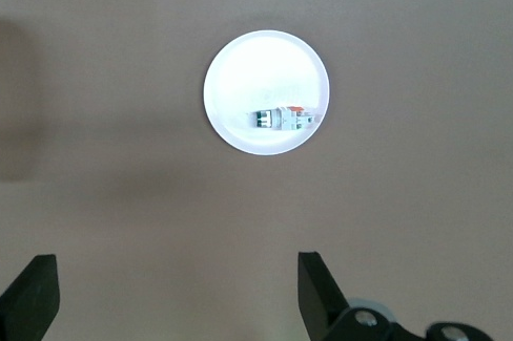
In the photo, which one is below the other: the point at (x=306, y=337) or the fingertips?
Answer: The point at (x=306, y=337)
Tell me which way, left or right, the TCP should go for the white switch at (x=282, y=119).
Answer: Right
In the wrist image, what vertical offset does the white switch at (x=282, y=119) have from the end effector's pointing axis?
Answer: 0.2 centimetres up
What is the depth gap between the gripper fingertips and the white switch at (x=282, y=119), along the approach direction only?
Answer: Approx. 42.3 centimetres
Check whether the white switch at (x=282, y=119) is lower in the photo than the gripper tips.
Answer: No
